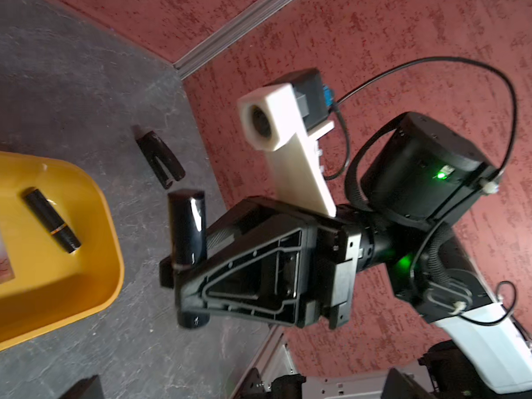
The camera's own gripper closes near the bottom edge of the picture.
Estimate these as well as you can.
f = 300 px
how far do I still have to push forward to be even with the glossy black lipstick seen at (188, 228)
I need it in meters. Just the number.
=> 0.076
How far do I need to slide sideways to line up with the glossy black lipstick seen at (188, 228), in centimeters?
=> 2.9 to the left
